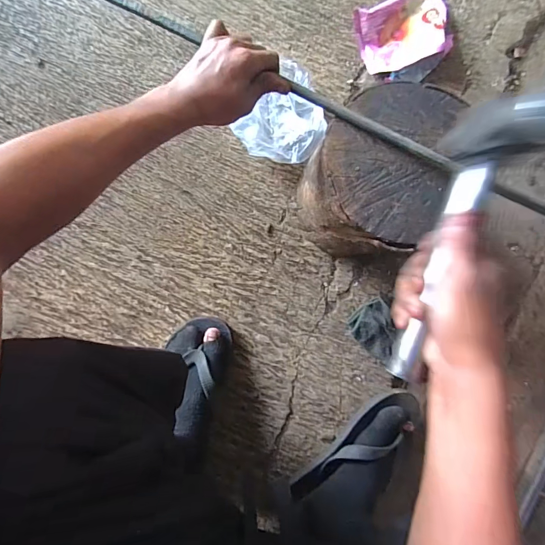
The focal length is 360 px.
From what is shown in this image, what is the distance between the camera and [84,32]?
578mm

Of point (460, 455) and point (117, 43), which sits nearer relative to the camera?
point (460, 455)

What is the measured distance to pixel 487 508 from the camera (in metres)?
0.26

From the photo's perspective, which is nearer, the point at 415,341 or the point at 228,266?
the point at 415,341

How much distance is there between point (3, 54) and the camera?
0.57 metres

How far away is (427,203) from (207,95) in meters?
0.27

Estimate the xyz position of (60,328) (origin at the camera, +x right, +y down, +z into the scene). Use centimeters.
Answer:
(-34.8, 9.1, 59.6)

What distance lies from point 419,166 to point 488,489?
0.30 m

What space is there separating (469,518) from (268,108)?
1.835 feet

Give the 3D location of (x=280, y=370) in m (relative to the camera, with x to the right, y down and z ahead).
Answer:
(0.013, 0.158, 0.603)

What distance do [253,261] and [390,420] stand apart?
32.5cm

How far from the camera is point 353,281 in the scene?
60.6 cm

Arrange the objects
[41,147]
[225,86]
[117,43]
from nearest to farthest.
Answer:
[41,147]
[225,86]
[117,43]

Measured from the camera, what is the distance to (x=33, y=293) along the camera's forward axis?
589 millimetres

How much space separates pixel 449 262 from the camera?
293mm

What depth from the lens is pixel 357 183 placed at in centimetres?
39.9

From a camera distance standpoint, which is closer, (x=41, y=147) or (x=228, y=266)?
(x=41, y=147)

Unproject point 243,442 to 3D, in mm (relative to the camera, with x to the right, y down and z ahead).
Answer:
(-48, 273, 603)

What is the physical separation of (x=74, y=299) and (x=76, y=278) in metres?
0.04

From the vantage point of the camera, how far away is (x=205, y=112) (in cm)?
36.2

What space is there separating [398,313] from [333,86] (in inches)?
17.52

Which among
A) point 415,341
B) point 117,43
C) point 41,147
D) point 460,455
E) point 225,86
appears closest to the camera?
point 41,147

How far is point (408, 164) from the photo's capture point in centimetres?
40.2
